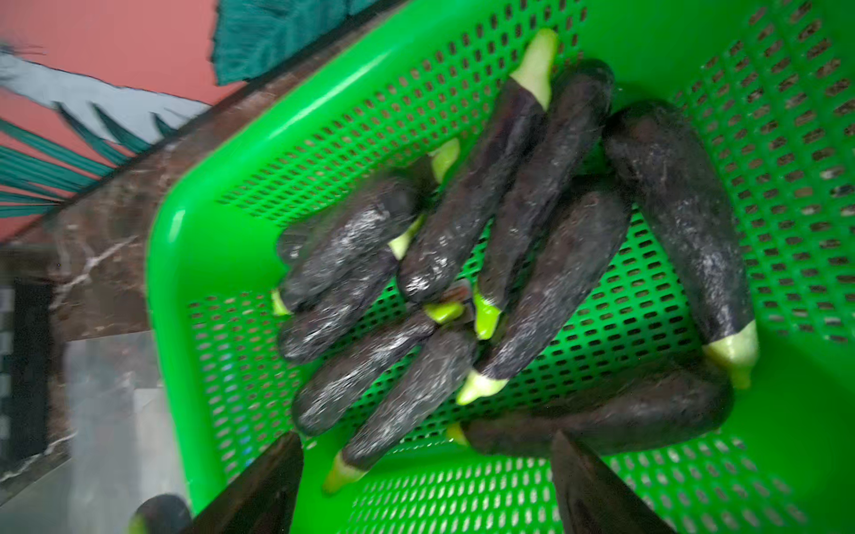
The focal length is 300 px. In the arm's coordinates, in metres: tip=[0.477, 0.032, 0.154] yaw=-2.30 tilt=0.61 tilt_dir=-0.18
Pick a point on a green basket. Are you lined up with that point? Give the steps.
Green basket: pixel (746, 62)
Where the gripper would land if lowered vertically: (481, 367)
Gap right in the image ≈ 0.125 m
Gap up in the image ≈ 0.147 m
Image right, in the arm's axes = (cos(yaw), sin(yaw)) = (cos(-2.30), sin(-2.30)) = (-0.666, -0.746)
Image up, in the arm's axes = (-sin(yaw), cos(yaw)) = (0.746, -0.666)
Move = gap right × image right + gap up × image up = 0.125 × (-0.666, -0.746) + 0.147 × (0.746, -0.666) = (0.026, -0.191) m
Goal = tip + move = (0.477, 0.032) + (0.026, -0.191) = (0.503, -0.159) m
Length of the move = √(0.026² + (-0.191)²) = 0.193 m
Lined up (within 0.02 m)? 0.193 ≥ 0.02, so no
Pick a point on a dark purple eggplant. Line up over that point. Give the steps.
Dark purple eggplant: pixel (666, 401)
Where the gripper would land if lowered vertically: (481, 367)
Gap right in the image ≈ 0.096 m
Gap up in the image ≈ -0.005 m
Image right, in the arm's axes = (cos(yaw), sin(yaw)) = (cos(-2.30), sin(-2.30)) = (-0.666, -0.746)
Image up, in the arm's axes = (-sin(yaw), cos(yaw)) = (0.746, -0.666)
Move = gap right × image right + gap up × image up = 0.096 × (-0.666, -0.746) + (-0.005) × (0.746, -0.666) = (-0.068, -0.068) m
Goal = tip + move = (0.477, 0.032) + (-0.068, -0.068) = (0.409, -0.036) m
Length of the move = √((-0.068)² + (-0.068)²) = 0.096 m
Lined up to begin with (within 0.02 m)? 0.096 ≥ 0.02, so no
